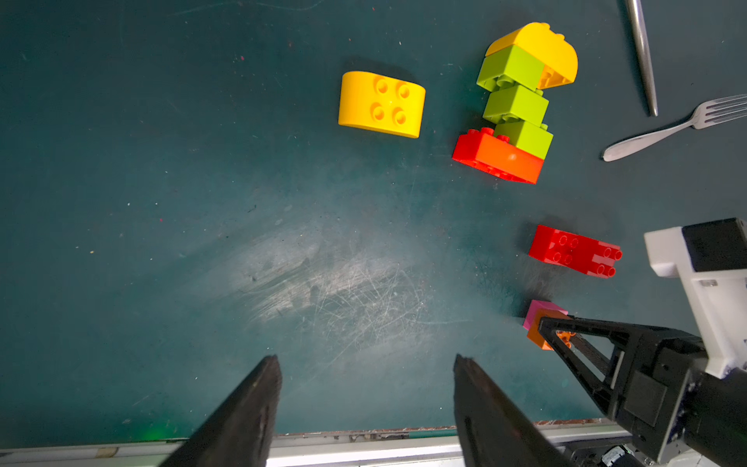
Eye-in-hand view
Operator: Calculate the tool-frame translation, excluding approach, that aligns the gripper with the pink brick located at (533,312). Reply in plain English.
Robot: In the gripper's frame, pointing the fingers straight at the pink brick located at (533,312) calls for a shift of 175mm to the right and 115mm down.
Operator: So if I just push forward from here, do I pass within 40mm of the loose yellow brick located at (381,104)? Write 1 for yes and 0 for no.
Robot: 0
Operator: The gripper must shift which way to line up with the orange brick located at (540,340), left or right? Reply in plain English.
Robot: From what I can see, right.
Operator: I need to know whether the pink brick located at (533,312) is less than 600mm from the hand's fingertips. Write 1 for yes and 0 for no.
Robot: 1
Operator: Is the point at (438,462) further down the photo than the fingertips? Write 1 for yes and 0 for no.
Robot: 1.
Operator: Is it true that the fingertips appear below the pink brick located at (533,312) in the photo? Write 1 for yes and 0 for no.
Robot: 1.
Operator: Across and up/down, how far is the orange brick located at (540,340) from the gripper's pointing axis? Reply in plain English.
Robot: To line the gripper up with the orange brick located at (540,340) in its own frame, it should move 171mm to the right and 126mm down.
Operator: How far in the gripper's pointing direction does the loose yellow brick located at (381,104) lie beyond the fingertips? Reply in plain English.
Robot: Roughly 132mm ahead of the tips.
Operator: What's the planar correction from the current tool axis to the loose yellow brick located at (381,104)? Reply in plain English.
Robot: Move the gripper 9mm to the right and 76mm up.
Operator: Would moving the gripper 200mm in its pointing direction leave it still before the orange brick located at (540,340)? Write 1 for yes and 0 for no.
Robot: 0
